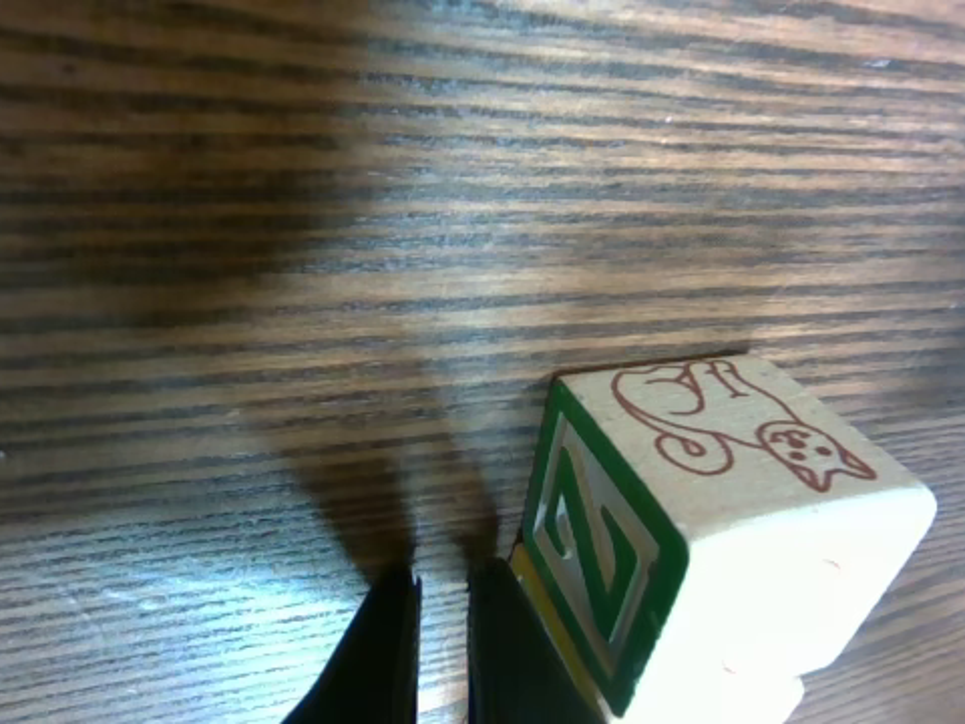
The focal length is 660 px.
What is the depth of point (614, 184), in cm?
6.9
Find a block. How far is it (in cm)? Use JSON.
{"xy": [724, 521], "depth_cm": 6.1}
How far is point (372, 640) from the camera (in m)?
0.069
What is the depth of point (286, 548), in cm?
8.5
